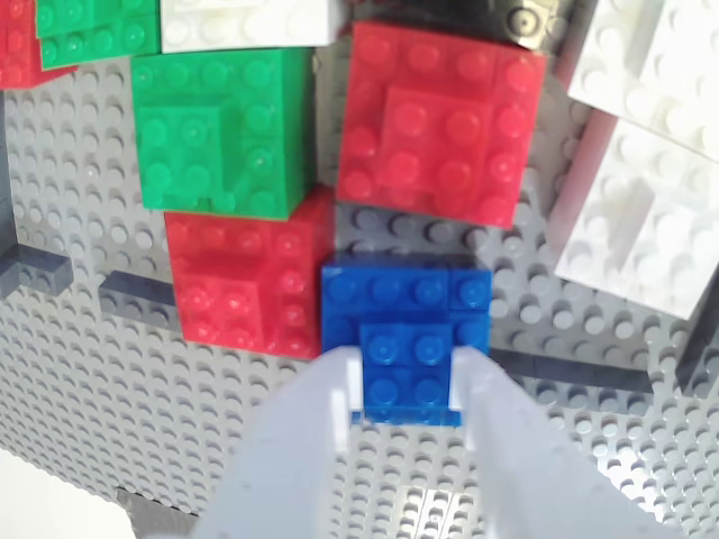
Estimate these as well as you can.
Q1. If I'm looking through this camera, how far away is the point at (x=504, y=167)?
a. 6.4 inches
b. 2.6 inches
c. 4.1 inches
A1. c. 4.1 inches

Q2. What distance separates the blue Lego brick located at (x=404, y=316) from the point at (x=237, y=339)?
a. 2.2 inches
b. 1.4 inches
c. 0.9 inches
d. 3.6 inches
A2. b. 1.4 inches

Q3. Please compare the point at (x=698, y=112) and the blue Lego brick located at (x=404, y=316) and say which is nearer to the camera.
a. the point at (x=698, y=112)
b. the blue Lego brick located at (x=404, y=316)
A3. a. the point at (x=698, y=112)

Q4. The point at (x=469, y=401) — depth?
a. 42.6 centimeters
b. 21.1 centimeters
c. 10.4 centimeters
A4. c. 10.4 centimeters

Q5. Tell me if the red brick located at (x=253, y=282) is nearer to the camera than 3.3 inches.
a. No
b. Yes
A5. a. No

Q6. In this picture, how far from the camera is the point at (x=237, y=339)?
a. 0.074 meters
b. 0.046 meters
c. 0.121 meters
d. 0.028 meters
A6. c. 0.121 meters

